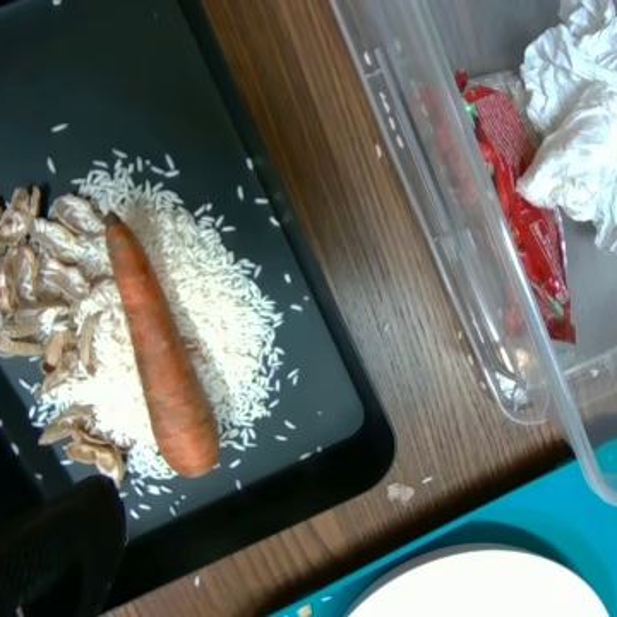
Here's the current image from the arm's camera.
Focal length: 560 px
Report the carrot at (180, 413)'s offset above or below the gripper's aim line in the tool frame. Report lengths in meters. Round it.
down 0.08 m
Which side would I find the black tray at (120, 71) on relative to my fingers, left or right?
left
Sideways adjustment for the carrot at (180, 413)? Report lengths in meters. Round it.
left 0.10 m
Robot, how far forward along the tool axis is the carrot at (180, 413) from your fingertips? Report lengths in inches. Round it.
5 in
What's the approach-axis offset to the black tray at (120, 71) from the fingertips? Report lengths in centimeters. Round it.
20 cm
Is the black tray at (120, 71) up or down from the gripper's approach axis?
up
